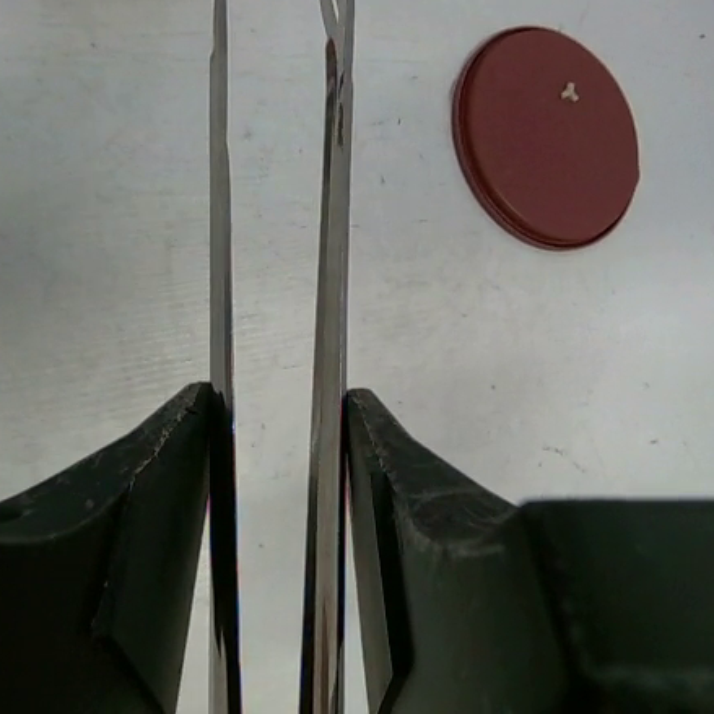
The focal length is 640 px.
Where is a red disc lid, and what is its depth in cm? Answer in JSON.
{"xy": [544, 129], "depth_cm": 38.8}
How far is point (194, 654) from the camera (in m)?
0.299
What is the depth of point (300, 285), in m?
0.334
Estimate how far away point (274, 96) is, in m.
0.338
